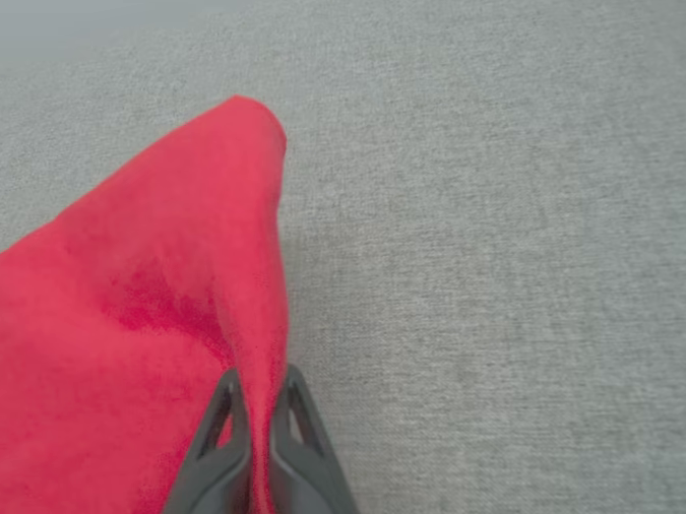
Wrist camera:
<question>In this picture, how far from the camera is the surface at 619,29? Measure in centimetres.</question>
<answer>24.1 centimetres.</answer>
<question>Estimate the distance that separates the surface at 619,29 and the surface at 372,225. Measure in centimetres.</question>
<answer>Somewhere around 14.8 centimetres.</answer>
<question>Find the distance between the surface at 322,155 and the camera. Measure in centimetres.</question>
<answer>It's about 20.9 centimetres away.</answer>
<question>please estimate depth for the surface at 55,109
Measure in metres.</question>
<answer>Roughly 0.274 metres.</answer>
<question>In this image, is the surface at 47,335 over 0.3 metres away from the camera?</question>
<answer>No</answer>
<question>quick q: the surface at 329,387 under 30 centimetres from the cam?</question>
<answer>Yes</answer>
